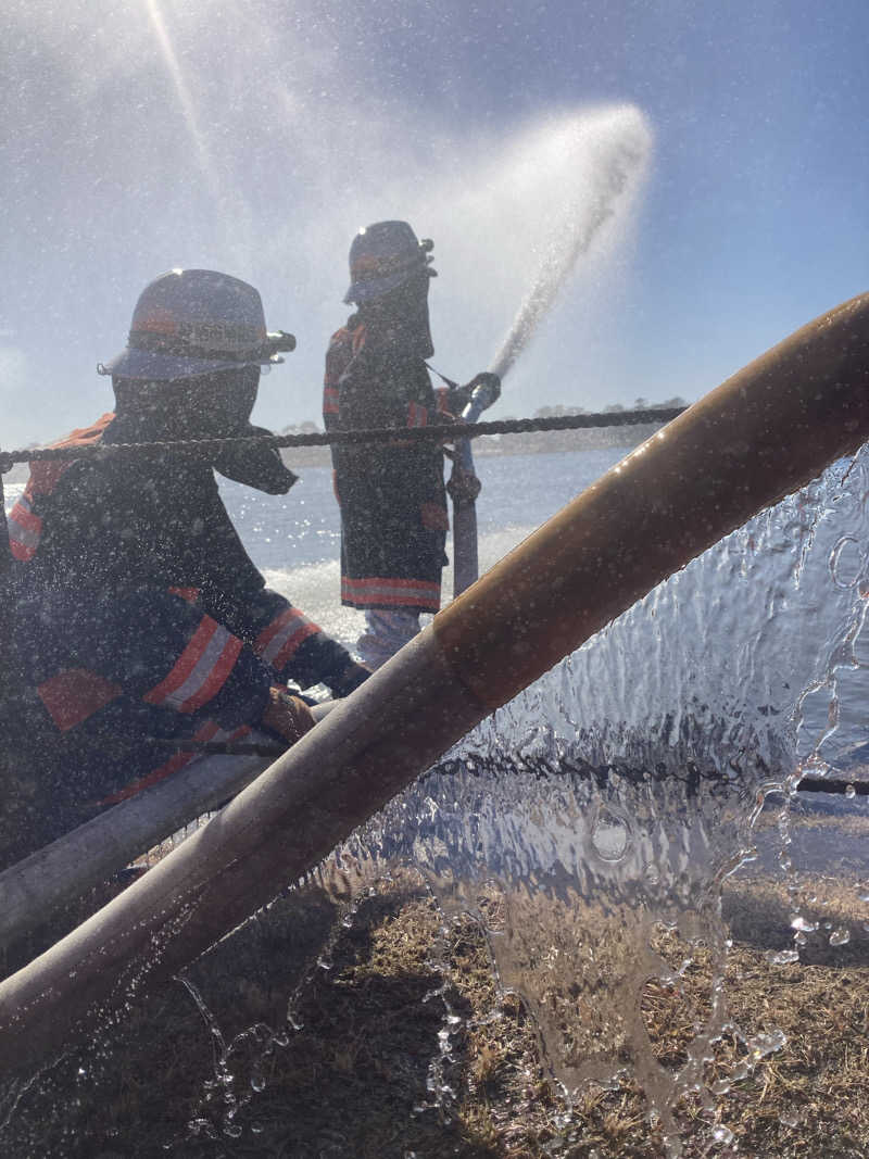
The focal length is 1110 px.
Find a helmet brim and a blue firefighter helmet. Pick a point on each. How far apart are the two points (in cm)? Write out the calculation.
Helmet brim: at (172, 365), depth ≈ 198.5 cm
Blue firefighter helmet: at (197, 328), depth ≈ 201.2 cm
Gap in the image plane ≈ 8.3 cm
Depth gap = 201.2 − 198.5 = 2.7 cm
Total distance = √(gap in the image plane² + depth gap²) = √(8.3² + 2.7²) = 8.7 cm
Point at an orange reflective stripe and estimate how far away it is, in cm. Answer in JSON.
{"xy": [198, 669], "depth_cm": 182.0}
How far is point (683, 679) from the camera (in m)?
1.405
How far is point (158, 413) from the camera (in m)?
1.996
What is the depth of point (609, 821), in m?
1.513
